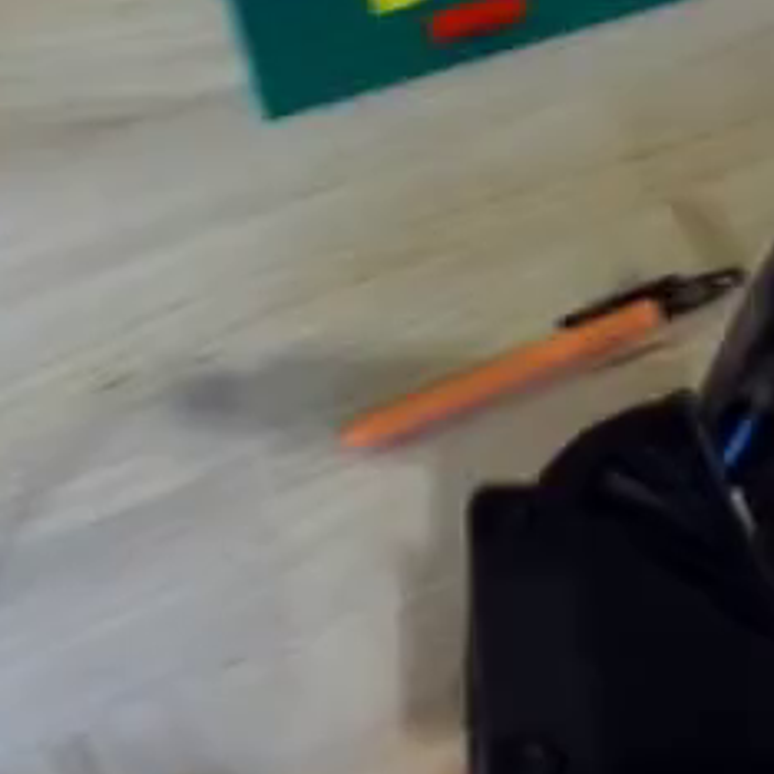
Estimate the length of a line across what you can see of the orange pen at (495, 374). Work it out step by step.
Actual span ≈ 14.5 cm
Edge pixels: (346, 439), (738, 271)
Span in pixels = √((738 - 346)² + (439 - 271)²) = 426 px
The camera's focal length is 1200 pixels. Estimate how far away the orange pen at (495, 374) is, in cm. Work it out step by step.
Depth = focal length · actual span / span in pixels = 1200 · 14.5 / 426 = 40.8 cm
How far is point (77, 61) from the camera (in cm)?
41.3
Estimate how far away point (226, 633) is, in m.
0.389
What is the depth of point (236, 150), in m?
0.412
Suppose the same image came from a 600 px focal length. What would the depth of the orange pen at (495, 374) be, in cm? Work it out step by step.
Depth = focal length · actual span / span in pixels = 600 · 14.5 / 426 = 20.4 cm
